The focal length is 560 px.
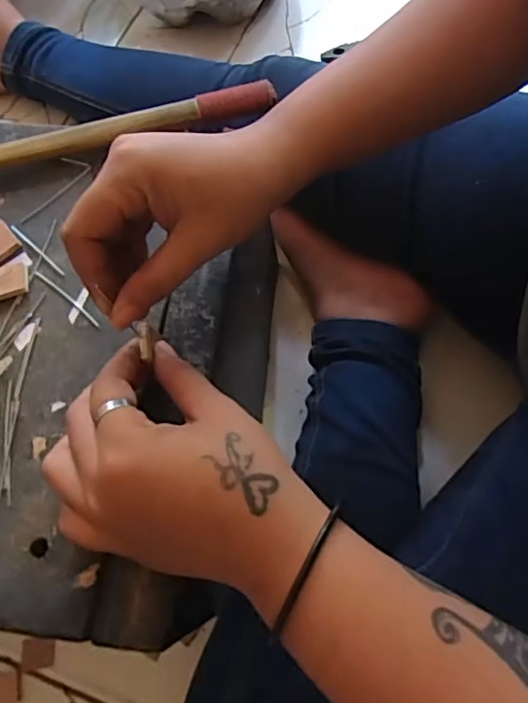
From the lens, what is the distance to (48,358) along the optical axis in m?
0.333

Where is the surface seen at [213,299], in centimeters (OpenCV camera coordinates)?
(-2.8, -3.3, 32.7)

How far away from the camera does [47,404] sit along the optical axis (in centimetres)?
32.5

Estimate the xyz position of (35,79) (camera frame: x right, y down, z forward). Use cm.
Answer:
(-25.1, -30.0, 58.3)

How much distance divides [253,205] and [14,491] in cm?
18.4

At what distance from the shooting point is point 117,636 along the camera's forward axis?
29.3 centimetres

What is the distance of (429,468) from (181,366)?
0.272 m

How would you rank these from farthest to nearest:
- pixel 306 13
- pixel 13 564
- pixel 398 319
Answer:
pixel 306 13
pixel 398 319
pixel 13 564

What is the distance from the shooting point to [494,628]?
0.250m

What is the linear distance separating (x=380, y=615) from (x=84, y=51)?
604 millimetres

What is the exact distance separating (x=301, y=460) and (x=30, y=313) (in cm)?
21.5

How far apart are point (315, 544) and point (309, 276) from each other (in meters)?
0.278

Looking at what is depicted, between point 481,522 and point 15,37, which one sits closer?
point 481,522

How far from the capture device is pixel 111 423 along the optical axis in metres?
0.257

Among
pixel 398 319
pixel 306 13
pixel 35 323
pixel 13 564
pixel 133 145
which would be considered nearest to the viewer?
pixel 133 145

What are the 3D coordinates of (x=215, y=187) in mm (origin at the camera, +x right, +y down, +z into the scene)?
(-21, -74, 242)

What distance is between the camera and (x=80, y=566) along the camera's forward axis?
29.9 centimetres

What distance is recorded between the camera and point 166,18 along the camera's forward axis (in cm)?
63.2

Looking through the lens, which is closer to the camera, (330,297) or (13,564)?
(13,564)

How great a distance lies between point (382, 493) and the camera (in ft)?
1.317

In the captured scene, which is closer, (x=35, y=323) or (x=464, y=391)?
(x=35, y=323)

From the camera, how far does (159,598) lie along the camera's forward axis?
0.968ft
